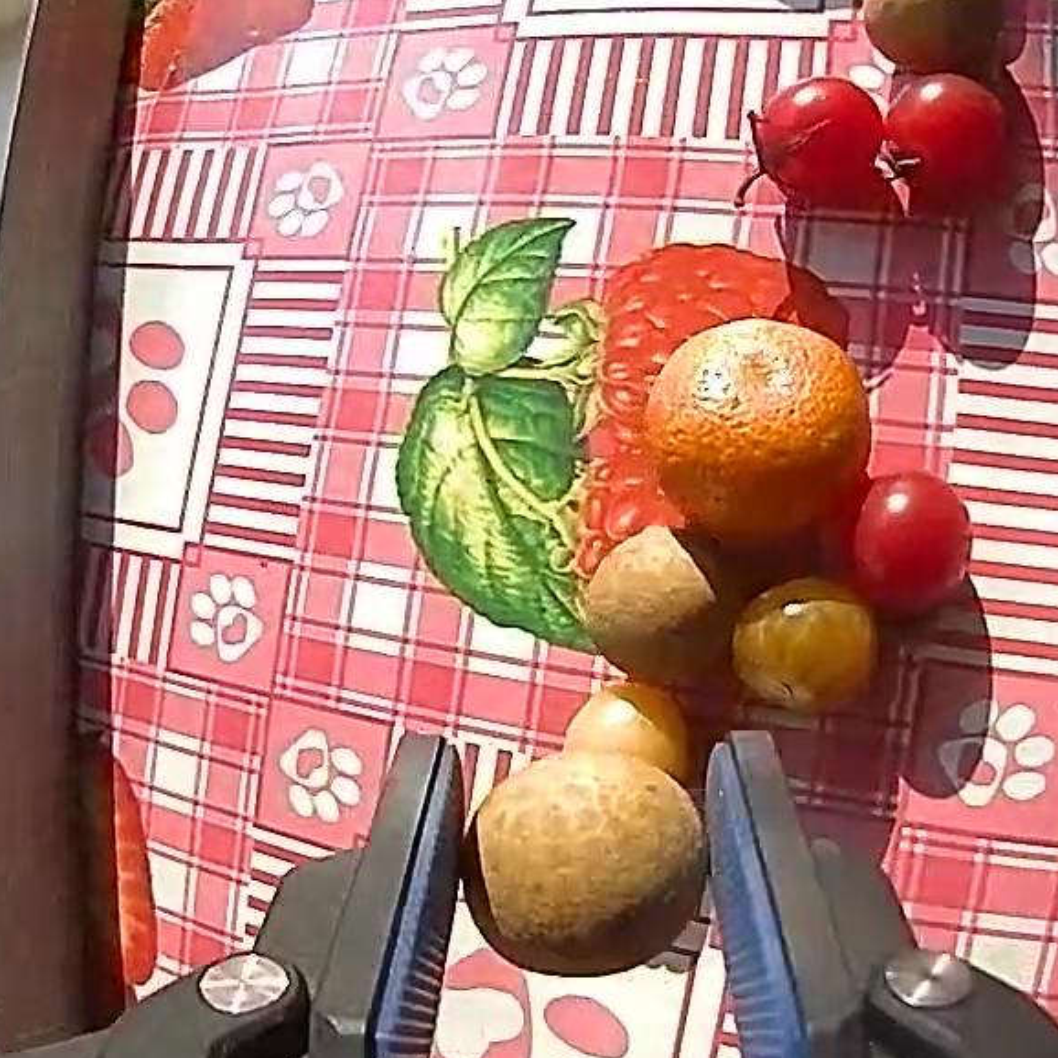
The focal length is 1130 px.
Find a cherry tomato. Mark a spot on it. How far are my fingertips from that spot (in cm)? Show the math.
Where the fingertips would meet: at (587, 797), depth ≈ 12.9 cm
Cherry tomato: at (916, 529), depth ≈ 17.1 cm
Ahead = object depth - fingertip depth = 17.1 - 12.9 = 4.2 cm
Right of the fingertips ≈ 5.2 cm
Down from the fingertips ≈ -3.0 cm
Straight-line distance = √(ahead² + right² + down²) = √(4.2² + 5.2² + (-3.0)²) = 7.3 cm
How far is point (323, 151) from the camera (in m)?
0.24
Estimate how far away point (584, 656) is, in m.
0.20
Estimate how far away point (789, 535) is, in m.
0.18
